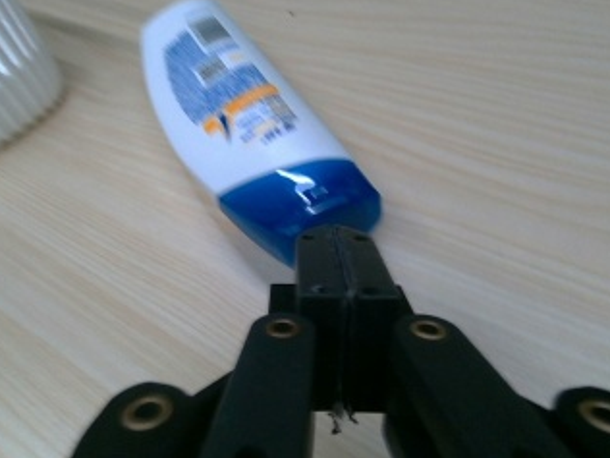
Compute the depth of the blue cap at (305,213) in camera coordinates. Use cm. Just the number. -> 14.5
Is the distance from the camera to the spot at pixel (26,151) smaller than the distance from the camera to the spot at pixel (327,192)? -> nope
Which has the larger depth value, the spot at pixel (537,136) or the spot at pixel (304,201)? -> spot at pixel (537,136)
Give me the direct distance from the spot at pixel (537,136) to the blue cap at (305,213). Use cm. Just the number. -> 12.0
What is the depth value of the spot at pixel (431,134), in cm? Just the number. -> 19.9
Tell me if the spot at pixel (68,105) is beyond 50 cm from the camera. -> nope
